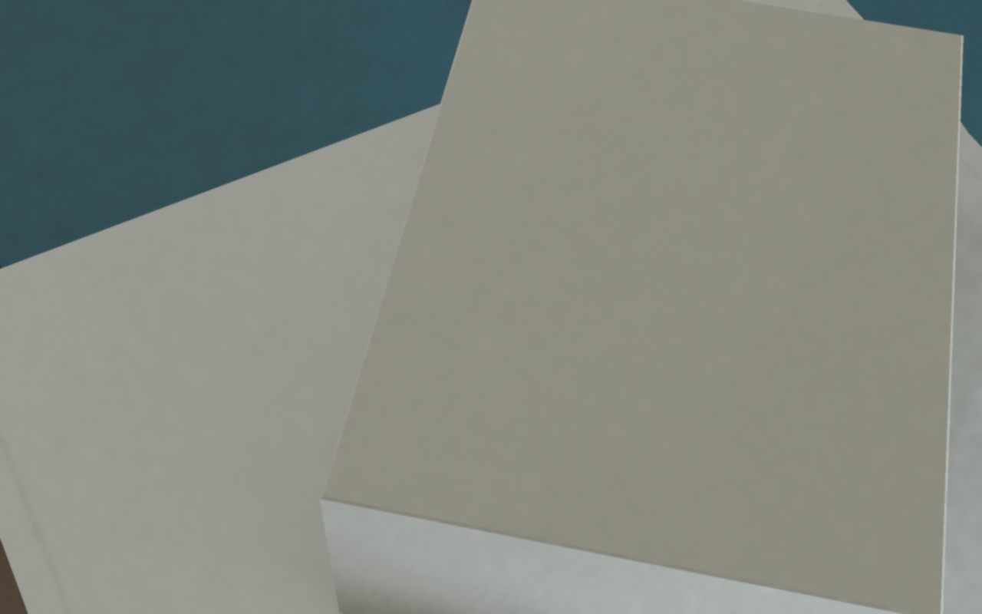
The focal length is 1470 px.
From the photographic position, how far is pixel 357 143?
0.58 metres

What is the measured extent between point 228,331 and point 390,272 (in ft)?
0.35

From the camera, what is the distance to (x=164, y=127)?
243.1 centimetres

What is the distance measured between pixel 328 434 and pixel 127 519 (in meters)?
0.07

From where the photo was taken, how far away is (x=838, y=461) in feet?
1.36

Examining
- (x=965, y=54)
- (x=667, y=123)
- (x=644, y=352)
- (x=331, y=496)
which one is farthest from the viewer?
(x=965, y=54)

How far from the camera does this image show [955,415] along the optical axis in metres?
0.52

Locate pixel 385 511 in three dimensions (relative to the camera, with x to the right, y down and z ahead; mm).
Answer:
(-29, 56, 403)

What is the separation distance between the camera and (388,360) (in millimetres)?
430

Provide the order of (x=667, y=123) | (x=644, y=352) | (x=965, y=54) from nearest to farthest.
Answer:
(x=644, y=352), (x=667, y=123), (x=965, y=54)

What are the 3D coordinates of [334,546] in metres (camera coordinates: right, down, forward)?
(-0.046, 0.070, 0.429)

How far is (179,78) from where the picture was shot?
249.4cm

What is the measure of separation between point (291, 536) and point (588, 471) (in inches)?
4.84

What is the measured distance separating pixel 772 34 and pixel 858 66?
31 mm

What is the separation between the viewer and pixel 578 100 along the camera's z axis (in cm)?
48.9

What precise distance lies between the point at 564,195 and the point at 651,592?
13.0 centimetres

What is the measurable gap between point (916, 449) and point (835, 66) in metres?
0.15

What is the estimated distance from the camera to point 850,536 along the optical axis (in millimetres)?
400

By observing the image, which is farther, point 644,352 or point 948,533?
point 948,533

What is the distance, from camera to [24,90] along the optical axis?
247.3 cm

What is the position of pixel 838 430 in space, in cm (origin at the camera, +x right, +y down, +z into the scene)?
(9.9, 3.5, 41.9)

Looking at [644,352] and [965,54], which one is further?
[965,54]
